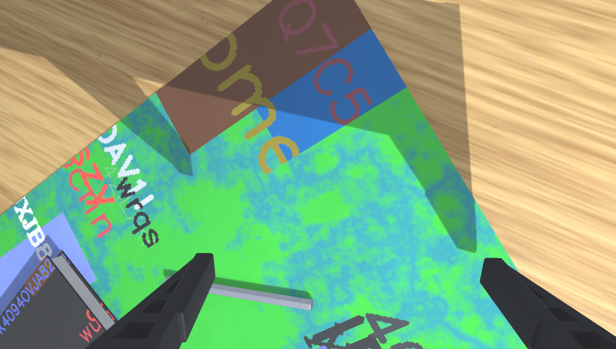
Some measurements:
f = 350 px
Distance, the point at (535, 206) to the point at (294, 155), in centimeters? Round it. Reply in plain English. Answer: The 3D distance between the point at (535, 206) and the point at (294, 155) comes to 9 cm.
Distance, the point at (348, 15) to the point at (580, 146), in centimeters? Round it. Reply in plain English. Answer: The 3D distance between the point at (348, 15) and the point at (580, 146) comes to 10 cm.
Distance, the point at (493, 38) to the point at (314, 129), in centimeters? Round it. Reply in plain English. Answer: The 3D distance between the point at (493, 38) and the point at (314, 129) comes to 7 cm.
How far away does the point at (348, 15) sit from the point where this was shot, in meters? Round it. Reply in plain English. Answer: The depth of the point at (348, 15) is 0.14 m.
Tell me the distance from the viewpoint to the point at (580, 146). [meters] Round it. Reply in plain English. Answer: Along the camera's viewing axis, the point at (580, 146) is 0.12 m out.
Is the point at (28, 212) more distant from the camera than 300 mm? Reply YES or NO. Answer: NO
